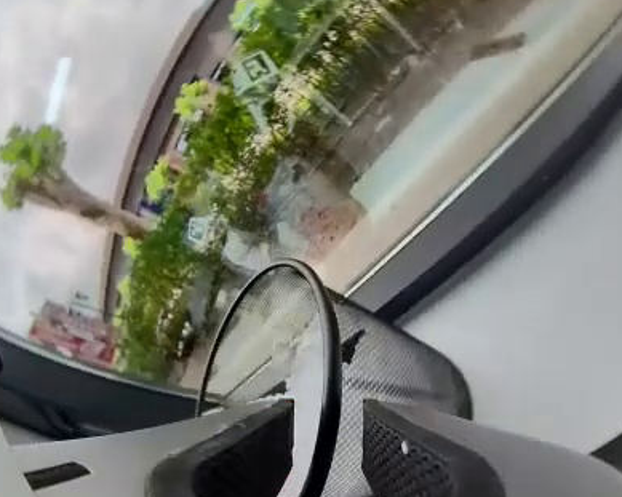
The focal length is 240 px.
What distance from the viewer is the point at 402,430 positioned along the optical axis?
0.062 m

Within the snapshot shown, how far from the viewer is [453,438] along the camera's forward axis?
0.169ft

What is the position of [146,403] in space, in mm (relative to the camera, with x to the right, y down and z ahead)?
(-489, 433, 534)

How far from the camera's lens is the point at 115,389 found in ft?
1.657

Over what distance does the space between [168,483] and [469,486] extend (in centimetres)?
7.3

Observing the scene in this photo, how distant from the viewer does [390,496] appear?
6.1cm

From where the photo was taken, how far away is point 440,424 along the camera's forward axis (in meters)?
0.062

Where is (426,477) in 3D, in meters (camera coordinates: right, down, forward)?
(0.034, 0.066, 0.048)

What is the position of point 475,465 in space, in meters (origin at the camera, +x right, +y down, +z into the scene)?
(0.042, 0.053, 0.038)

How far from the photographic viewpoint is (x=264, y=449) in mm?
70

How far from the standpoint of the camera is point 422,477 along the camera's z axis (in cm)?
4.9

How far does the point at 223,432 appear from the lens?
6.2 centimetres

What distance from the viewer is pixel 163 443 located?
0.170ft
